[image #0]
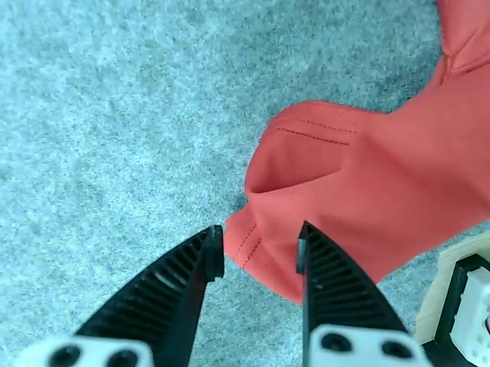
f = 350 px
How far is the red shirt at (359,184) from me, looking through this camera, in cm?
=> 18.6 cm
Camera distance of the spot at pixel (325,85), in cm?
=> 18.6 cm
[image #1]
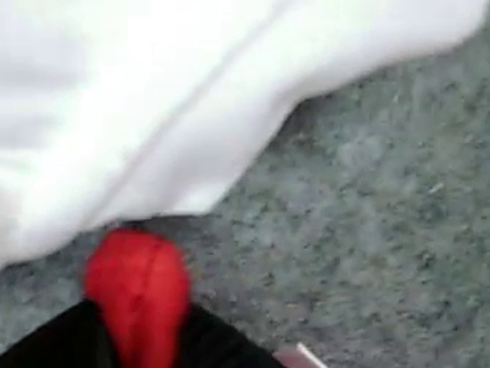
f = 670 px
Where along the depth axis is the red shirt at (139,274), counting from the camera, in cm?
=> 11.8 cm
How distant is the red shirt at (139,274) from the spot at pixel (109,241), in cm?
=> 1.1 cm
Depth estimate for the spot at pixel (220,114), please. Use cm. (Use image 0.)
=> 18.7 cm
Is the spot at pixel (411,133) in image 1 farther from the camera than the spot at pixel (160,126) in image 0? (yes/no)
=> no
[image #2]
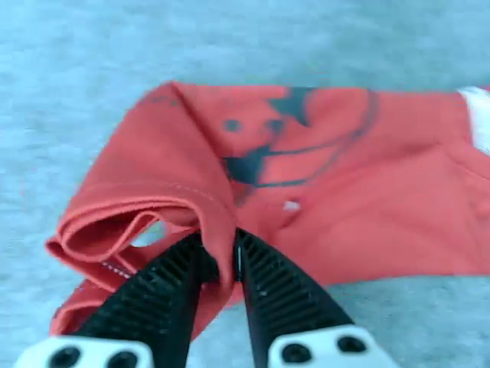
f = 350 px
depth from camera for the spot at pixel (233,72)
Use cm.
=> 23.1 cm
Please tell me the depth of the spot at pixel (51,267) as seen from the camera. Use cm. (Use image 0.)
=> 21.3 cm
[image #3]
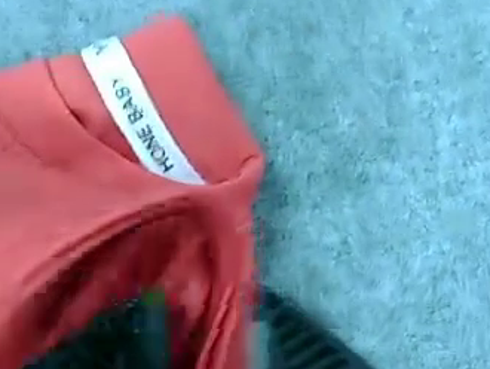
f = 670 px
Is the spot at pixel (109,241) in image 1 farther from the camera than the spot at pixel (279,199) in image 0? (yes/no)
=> no
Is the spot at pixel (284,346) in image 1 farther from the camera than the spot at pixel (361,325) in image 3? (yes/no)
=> no
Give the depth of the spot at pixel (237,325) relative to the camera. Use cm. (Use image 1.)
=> 14.8 cm
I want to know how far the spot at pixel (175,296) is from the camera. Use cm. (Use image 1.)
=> 12.1 cm
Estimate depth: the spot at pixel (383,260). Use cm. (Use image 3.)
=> 22.1 cm
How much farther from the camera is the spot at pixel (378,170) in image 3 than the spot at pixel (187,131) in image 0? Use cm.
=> 3.6 cm
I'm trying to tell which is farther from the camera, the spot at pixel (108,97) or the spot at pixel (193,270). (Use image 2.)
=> the spot at pixel (108,97)
